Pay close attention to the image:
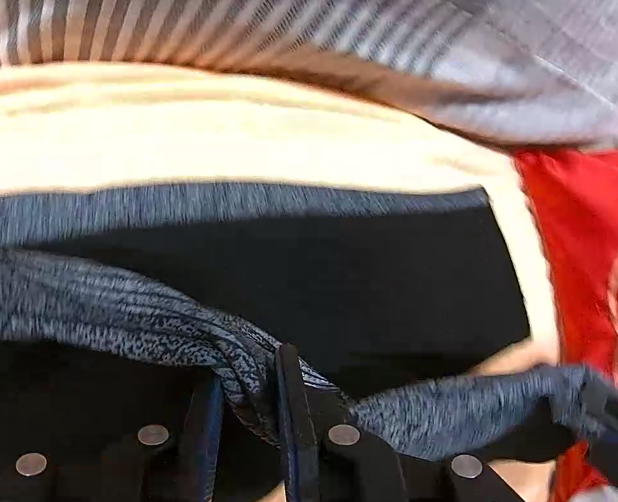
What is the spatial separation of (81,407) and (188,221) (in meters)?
0.089

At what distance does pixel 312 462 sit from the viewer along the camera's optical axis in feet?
0.233

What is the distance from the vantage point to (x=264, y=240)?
0.587 ft

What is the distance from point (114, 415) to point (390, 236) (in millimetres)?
162

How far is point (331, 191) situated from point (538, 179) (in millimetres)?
242

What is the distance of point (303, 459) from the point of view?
0.071 m

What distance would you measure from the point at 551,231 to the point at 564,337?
0.308ft

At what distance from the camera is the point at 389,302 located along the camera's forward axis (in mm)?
200

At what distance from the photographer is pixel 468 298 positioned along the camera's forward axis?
0.747 ft

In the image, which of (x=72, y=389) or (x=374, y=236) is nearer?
(x=72, y=389)

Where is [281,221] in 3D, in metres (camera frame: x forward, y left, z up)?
(0.185, 0.013, 0.014)

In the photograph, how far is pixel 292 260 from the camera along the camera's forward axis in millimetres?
183

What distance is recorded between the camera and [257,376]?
4.43 inches

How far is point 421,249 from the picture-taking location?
0.222 meters

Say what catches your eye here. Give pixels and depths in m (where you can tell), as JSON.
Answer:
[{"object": "grey waistband", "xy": [92, 299], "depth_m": 0.112}, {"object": "red pillow", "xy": [602, 215]}, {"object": "peach sheet", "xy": [117, 137]}, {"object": "dark pants", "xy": [311, 280], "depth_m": 0.185}]

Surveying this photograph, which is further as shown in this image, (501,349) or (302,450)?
(501,349)

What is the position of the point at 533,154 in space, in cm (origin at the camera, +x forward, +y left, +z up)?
(32.7, -21.8, 9.0)

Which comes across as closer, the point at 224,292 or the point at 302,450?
the point at 302,450
